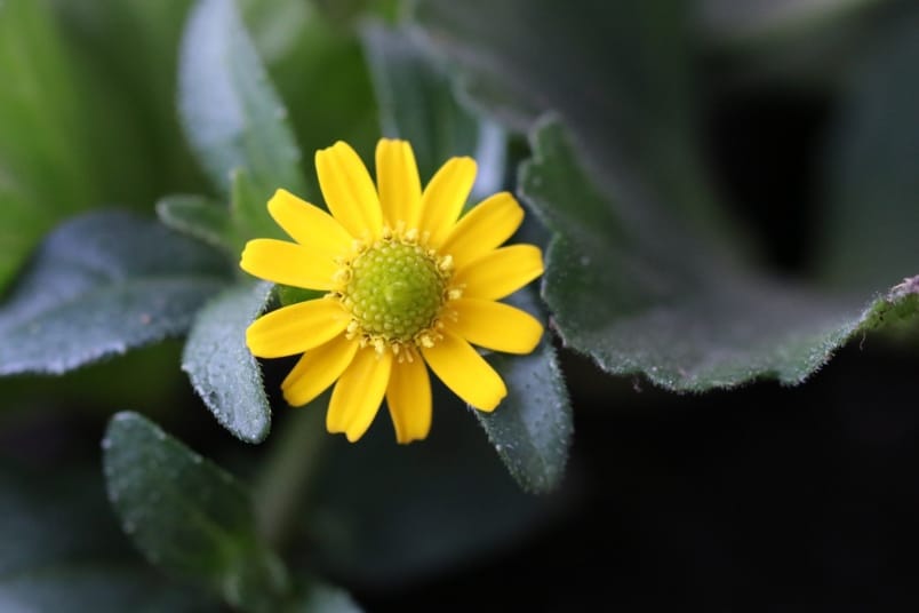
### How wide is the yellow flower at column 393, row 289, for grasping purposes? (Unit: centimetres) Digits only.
2.0

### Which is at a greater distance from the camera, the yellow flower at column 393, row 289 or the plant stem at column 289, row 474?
plant stem

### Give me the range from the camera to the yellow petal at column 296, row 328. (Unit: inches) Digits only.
3.9

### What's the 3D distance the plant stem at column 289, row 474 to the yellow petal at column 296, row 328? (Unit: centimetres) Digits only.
3.6

